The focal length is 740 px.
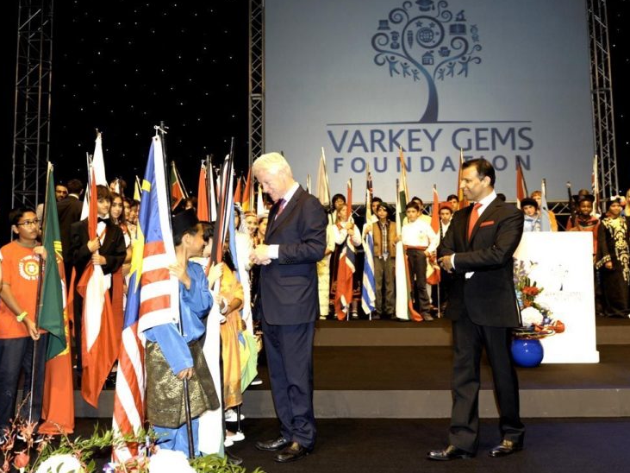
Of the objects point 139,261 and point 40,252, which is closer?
point 139,261

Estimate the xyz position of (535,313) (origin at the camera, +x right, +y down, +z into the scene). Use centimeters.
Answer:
(180, 63, 599)

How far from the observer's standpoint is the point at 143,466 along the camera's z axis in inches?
54.3

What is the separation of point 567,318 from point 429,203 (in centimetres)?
486

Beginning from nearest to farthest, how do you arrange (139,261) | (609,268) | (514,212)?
(139,261) → (514,212) → (609,268)

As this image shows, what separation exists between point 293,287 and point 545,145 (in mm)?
8017

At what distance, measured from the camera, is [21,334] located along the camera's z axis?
14.6ft

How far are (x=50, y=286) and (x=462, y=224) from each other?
250 cm

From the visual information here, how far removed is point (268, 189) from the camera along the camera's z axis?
4171 mm

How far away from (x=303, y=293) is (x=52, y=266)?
1610 millimetres

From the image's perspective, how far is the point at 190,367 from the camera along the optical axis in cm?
304

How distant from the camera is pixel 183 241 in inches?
133

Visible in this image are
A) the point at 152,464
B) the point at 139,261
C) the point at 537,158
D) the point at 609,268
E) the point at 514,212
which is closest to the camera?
the point at 152,464

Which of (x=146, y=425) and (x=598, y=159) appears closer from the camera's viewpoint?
(x=146, y=425)

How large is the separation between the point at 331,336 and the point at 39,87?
18.9 feet

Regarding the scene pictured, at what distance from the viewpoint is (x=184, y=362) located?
3035mm

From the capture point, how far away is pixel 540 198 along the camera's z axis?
30.3ft

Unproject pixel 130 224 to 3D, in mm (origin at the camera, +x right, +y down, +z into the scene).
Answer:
(-1680, -106, 6732)

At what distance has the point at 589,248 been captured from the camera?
21.1 feet

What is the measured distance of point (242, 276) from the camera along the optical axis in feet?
14.8

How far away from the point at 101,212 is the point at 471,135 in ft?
23.1

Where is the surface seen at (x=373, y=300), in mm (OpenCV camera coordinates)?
(764, 837, 9600)
